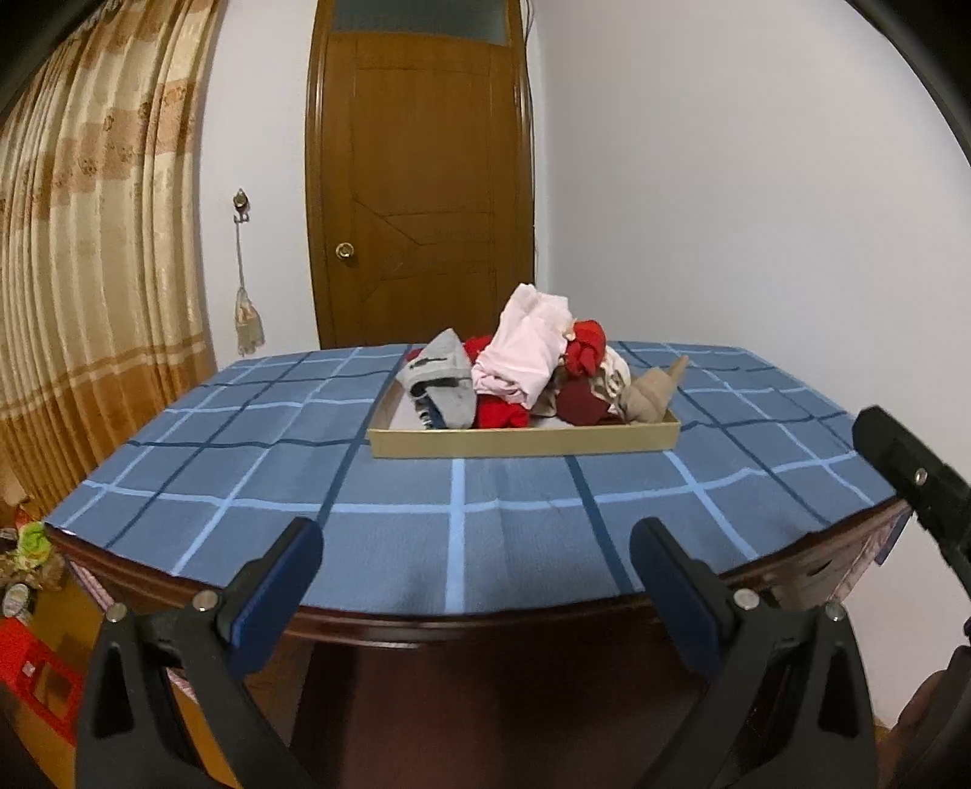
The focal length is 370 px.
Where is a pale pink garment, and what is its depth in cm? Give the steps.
Position in the image: (522, 352)
Endpoints: (496, 331), (557, 366)
Size in pixels = sqrt((557 - 496)^2 + (366 - 331)^2) = 70 px
Real size ≈ 6.9 cm
Depth = focal length * real size / size in pixels = 370 * 6.9 / 70 = 36.5 cm
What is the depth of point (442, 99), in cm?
103.9
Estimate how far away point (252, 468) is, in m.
0.323
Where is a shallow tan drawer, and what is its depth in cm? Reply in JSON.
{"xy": [522, 441], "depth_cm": 33.2}
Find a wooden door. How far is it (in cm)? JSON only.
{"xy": [419, 182], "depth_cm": 117.1}
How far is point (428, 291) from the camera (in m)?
1.363
